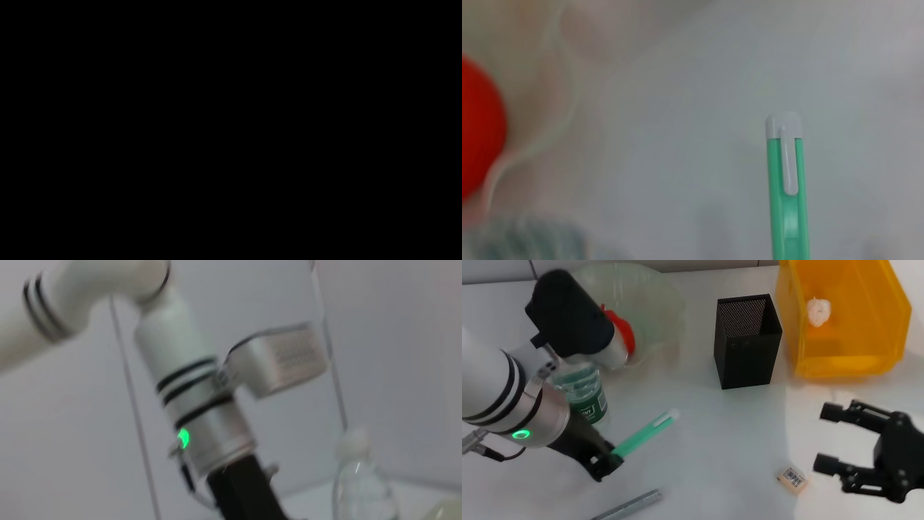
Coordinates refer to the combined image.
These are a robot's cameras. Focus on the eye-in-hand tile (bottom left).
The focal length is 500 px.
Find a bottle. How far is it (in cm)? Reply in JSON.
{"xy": [364, 513], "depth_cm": 44.0}
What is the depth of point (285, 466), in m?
0.99
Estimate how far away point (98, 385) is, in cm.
86.2
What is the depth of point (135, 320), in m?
0.88
